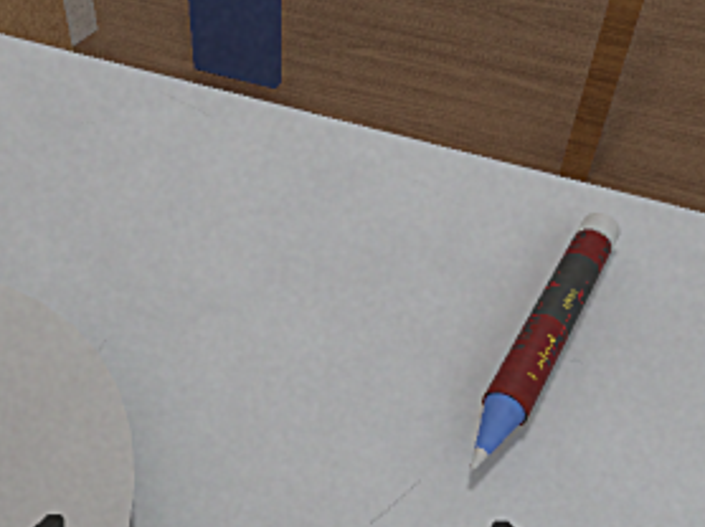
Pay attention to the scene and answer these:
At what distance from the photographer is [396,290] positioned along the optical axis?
1.010 feet

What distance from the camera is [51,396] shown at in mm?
244

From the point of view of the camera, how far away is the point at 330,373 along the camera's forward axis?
27.5 cm

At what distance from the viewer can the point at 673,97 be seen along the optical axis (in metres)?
2.04

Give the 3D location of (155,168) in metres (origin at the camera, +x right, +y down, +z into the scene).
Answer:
(-0.094, -0.045, 0.357)

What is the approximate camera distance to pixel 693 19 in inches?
93.94

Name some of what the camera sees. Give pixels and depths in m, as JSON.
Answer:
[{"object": "marker", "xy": [543, 335], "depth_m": 0.275}]

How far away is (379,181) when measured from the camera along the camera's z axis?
0.36 m

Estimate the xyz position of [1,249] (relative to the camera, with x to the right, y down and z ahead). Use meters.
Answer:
(-0.147, -0.006, 0.310)

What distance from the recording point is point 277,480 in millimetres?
243

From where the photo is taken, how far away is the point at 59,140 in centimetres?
36.9
